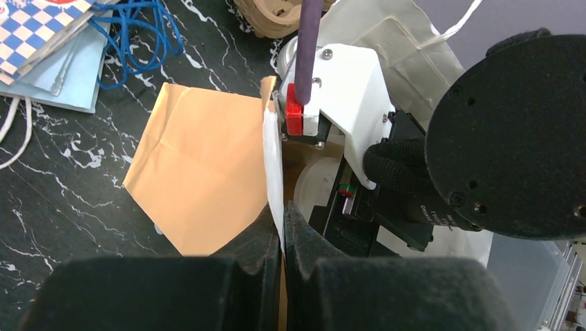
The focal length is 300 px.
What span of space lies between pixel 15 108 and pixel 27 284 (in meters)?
0.190

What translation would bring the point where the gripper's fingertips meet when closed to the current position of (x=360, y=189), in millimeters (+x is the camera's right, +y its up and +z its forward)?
(46, 5, 30)

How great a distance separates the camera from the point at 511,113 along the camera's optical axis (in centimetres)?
8.3

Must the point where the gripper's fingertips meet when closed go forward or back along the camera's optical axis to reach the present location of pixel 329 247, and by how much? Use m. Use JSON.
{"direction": "back", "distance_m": 0.064}

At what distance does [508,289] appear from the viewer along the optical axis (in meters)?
0.624

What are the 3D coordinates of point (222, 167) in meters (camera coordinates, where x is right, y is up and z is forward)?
(-0.043, 0.000, 0.200)

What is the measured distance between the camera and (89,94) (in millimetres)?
337

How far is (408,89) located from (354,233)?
10.9cm

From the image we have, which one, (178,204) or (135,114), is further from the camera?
(135,114)

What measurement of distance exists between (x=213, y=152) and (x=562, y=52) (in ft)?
0.607

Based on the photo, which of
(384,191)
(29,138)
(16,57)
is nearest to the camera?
(384,191)

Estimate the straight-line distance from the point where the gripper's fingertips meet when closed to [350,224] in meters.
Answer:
0.057

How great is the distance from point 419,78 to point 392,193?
0.274 feet

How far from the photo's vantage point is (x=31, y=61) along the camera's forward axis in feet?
0.903

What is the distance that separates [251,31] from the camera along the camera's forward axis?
1.506ft

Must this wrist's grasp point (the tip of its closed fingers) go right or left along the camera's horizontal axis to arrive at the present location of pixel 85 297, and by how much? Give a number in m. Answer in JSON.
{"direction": "left", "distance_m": 0.019}

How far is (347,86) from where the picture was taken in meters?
0.150

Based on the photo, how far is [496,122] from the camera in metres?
0.086

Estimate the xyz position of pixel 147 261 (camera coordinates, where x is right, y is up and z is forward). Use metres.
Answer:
(-0.016, -0.011, 0.033)

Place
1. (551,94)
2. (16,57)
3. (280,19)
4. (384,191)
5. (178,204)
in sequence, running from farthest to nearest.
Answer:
(280,19)
(16,57)
(178,204)
(384,191)
(551,94)

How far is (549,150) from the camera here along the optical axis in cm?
7.7

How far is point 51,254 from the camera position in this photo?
326mm

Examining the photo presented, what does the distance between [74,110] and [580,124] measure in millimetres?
431

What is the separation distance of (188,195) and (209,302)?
0.201 m

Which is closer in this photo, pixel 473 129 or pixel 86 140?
pixel 473 129

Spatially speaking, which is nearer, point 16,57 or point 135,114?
point 16,57

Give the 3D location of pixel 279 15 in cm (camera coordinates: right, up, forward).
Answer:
(-1.1, 20.6, 40.0)
